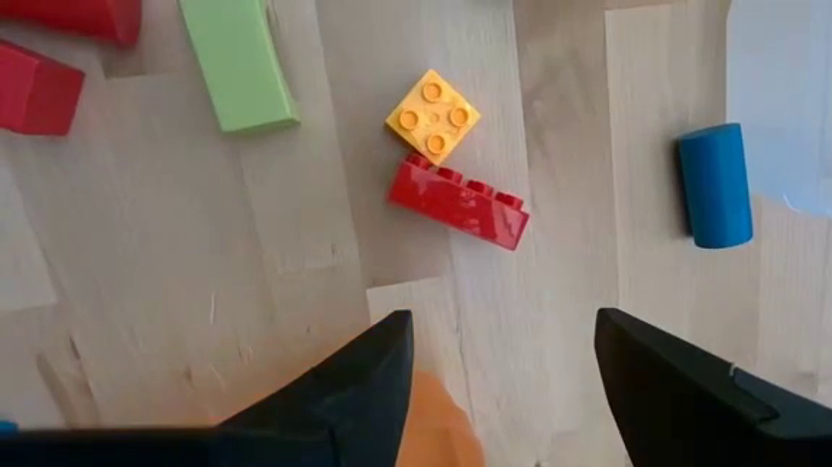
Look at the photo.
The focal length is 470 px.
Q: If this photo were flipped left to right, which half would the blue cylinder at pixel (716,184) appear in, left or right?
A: left
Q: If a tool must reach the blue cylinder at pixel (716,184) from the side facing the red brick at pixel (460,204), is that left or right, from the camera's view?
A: left
